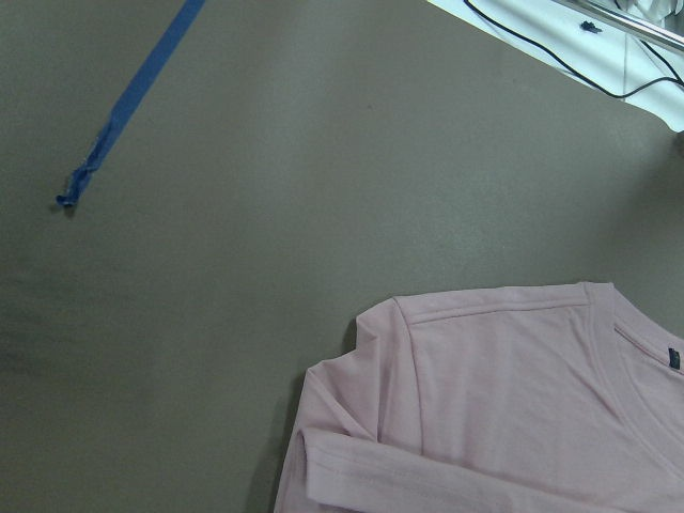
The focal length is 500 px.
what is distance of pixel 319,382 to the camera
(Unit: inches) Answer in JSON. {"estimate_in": 9.4}
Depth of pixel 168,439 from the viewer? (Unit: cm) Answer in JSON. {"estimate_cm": 21.3}
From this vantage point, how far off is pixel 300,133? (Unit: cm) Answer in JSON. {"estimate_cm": 29.1}
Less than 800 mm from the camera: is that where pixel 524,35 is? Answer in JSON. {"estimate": true}
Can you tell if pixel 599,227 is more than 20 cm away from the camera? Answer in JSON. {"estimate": true}
